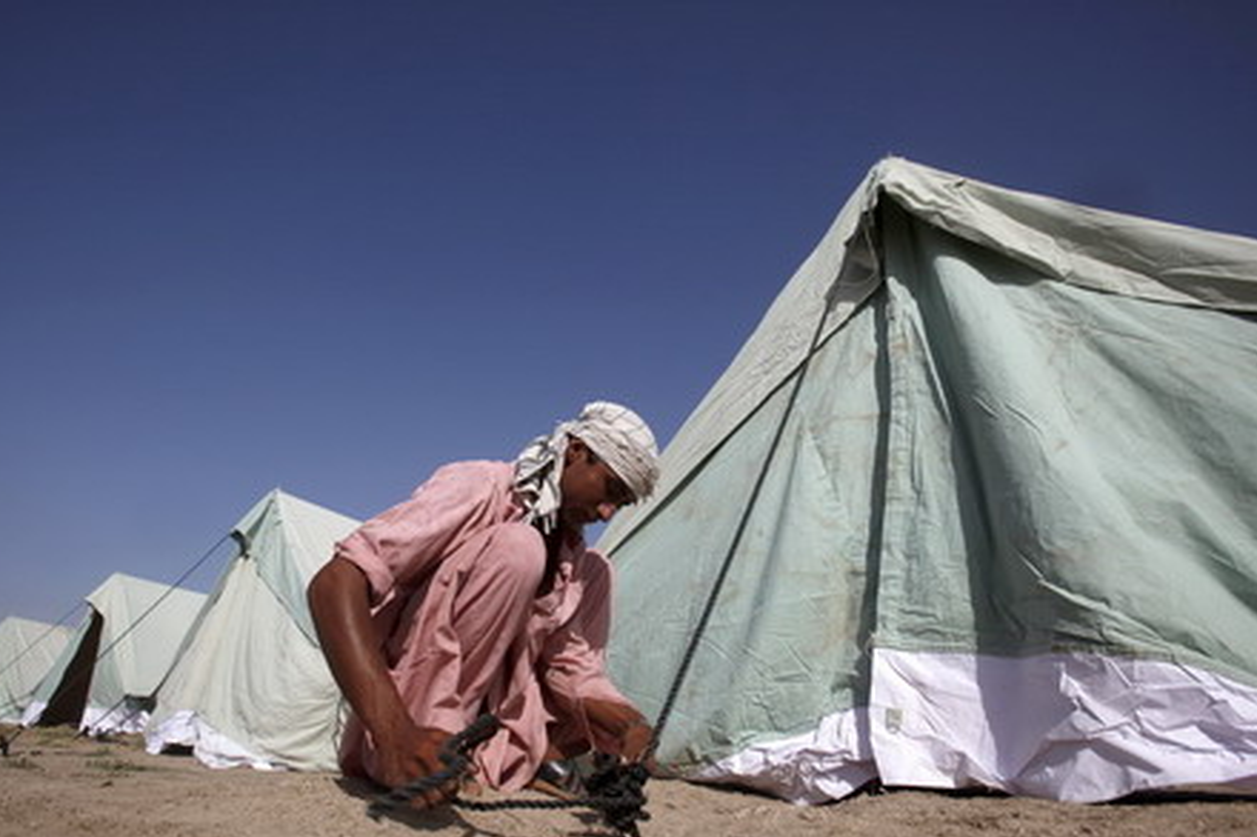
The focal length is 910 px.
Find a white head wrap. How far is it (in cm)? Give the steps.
Position in the image: (601, 441)
Endpoints: (515, 487), (649, 429)
Size in pixels = √((649 − 515)² + (487 − 429)²) = 146 px
Actual size ≈ 36.9 cm
Depth = focal length × actual size ÷ size in pixels = 910 × 36.9 ÷ 146 = 230.0 cm
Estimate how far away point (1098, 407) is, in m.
2.325
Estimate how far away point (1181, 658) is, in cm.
190.5
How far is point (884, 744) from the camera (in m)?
2.160
